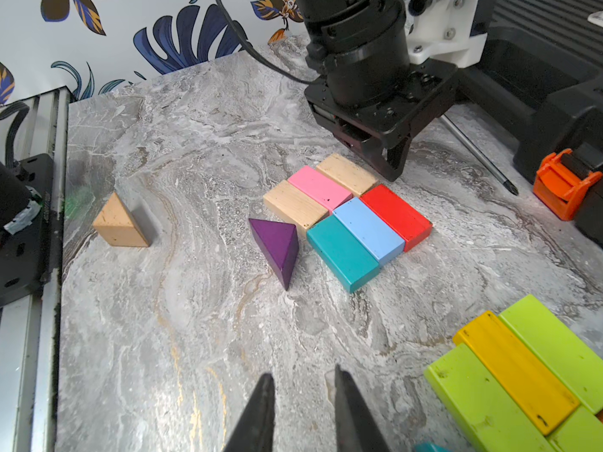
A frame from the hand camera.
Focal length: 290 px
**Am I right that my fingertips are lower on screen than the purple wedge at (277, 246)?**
Yes.

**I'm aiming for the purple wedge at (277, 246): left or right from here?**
My answer: left.

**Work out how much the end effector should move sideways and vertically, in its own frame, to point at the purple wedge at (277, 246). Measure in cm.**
Shift 2.4 centimetres to the left and 2.3 centimetres down.

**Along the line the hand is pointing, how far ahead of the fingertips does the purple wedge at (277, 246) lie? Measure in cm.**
12.7 centimetres from the fingertips.

